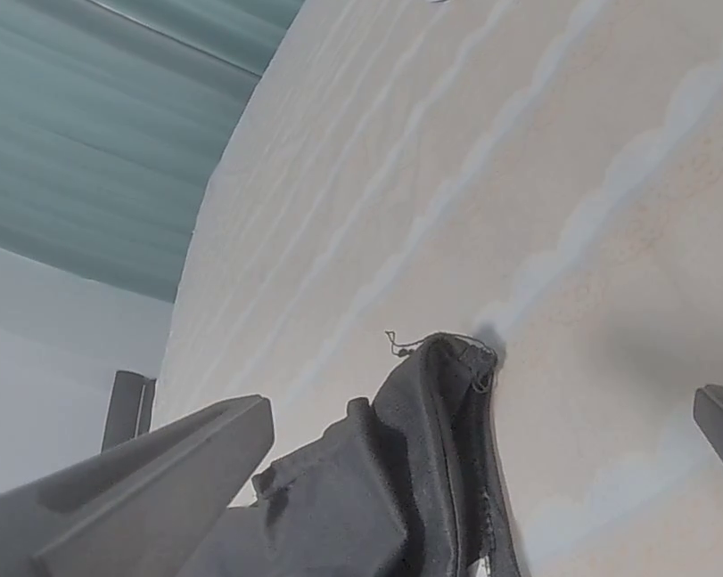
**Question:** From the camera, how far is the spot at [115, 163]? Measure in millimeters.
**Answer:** 1988 millimeters

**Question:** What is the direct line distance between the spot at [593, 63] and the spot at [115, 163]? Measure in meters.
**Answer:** 2.246 meters

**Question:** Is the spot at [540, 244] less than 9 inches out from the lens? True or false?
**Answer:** true

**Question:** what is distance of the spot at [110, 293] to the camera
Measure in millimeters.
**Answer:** 2647 millimeters

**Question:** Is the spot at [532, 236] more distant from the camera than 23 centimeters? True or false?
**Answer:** false

